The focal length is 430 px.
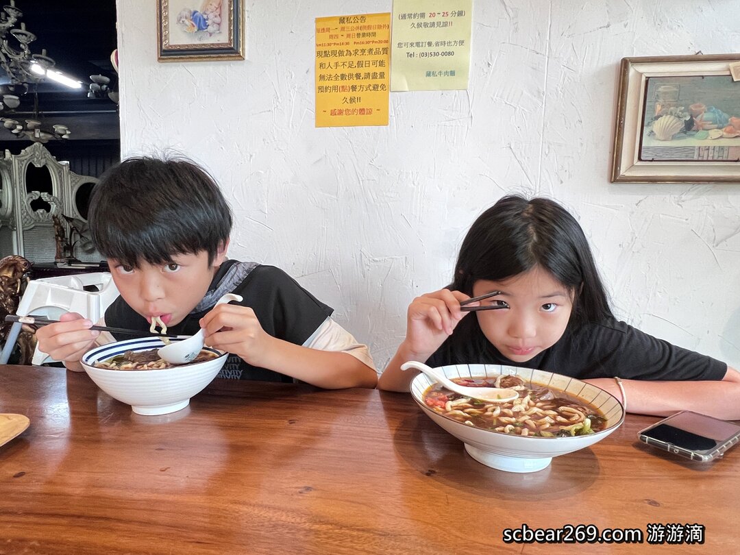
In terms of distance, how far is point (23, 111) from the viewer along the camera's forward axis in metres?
5.40

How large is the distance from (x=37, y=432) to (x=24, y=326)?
4.42 feet

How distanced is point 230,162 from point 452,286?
43.0 inches

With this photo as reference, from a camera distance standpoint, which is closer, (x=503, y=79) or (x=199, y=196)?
(x=199, y=196)

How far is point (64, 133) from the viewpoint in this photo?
4.98m

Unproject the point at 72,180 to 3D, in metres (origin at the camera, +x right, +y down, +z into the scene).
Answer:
(-3.60, -1.17, 5.24)

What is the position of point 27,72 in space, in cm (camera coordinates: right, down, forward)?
(-336, -201, 425)

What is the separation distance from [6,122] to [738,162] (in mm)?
6311

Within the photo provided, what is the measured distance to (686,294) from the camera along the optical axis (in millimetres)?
1515

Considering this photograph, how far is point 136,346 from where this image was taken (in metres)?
1.08

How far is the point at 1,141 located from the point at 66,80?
5.45 ft

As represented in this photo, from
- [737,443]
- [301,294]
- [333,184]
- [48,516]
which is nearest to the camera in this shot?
[48,516]

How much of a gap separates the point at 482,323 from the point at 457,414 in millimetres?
341

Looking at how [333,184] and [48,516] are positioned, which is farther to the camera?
[333,184]

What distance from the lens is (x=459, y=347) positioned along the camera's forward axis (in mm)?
1263

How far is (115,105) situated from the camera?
17.2 ft

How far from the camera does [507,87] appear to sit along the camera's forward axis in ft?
5.06

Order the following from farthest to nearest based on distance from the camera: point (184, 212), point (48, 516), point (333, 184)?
point (333, 184) → point (184, 212) → point (48, 516)

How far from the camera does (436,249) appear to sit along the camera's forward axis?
166cm

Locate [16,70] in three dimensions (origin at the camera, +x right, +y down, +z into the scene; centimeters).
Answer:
(-349, -204, 428)

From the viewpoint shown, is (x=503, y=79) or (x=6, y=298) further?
(x=6, y=298)

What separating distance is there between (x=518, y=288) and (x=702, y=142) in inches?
38.0

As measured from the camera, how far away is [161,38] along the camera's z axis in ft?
5.68
